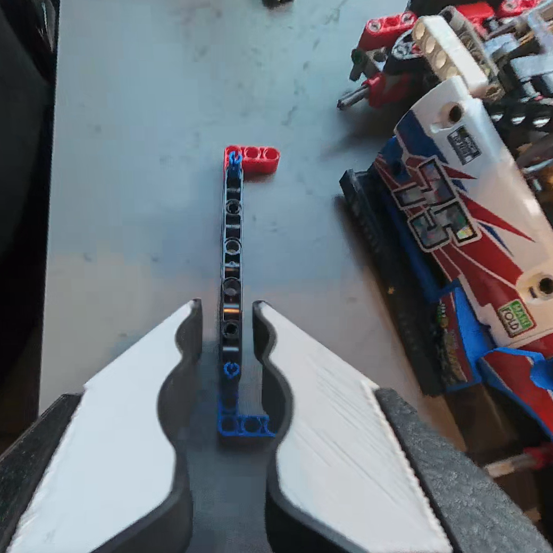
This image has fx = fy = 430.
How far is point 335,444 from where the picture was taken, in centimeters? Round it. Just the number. 8
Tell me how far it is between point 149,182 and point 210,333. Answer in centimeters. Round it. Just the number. 7
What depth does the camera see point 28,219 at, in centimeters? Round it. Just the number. 22
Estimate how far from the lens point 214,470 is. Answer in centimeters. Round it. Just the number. 14
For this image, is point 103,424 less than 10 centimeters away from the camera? yes
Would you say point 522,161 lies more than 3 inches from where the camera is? yes
